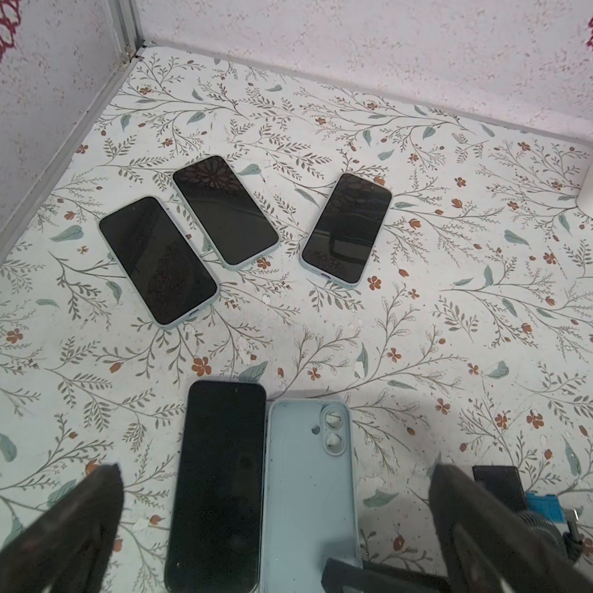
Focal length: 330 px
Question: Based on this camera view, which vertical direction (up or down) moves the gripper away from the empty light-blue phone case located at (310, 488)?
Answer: up

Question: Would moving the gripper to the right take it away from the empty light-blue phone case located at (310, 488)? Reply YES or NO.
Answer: NO

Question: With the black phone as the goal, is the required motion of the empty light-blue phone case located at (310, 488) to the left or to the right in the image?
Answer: left

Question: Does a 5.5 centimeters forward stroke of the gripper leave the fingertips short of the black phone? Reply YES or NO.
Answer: YES

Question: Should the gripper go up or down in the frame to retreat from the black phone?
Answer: up

